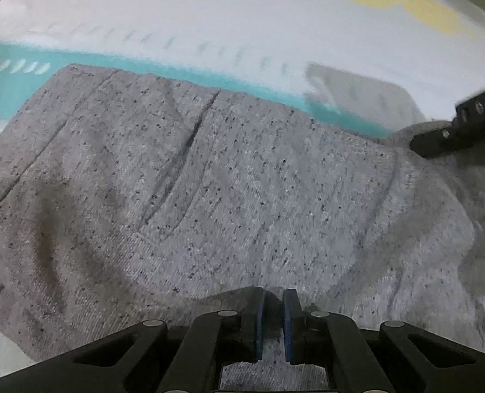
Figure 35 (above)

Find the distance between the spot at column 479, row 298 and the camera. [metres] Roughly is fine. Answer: 0.16m.
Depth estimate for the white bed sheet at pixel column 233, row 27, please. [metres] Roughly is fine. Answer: 0.33m.
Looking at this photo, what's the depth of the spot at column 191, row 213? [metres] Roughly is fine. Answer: 0.16m.
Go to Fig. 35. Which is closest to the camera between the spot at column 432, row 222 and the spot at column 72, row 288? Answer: The spot at column 72, row 288.
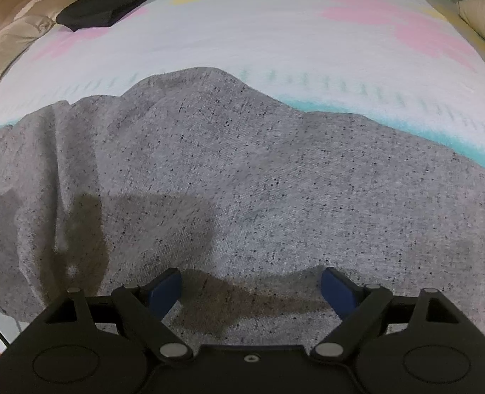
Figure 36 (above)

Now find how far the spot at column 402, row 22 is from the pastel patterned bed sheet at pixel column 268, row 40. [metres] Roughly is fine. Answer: 0.29m.
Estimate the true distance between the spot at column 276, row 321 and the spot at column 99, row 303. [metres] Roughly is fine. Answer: 0.09m.
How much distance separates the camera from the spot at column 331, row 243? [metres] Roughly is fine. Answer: 0.14m.
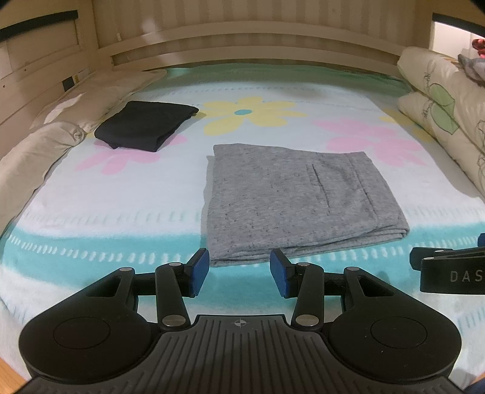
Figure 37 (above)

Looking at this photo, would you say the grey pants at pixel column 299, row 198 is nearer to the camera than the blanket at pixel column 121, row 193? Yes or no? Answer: Yes.
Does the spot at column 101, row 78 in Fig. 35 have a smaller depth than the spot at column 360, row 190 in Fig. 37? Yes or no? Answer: Yes.
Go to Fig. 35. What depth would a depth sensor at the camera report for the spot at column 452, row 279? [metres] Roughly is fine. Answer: 0.16m.
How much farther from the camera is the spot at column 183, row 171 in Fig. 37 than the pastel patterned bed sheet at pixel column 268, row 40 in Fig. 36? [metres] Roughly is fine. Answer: 0.15m.
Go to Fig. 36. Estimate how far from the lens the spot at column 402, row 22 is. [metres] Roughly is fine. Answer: 0.34m.
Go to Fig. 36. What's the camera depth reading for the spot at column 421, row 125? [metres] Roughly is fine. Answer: 0.22m.
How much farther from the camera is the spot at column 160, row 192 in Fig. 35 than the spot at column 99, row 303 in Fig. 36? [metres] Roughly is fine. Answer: 0.08m.
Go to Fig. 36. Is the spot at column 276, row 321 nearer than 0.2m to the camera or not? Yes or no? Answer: Yes.
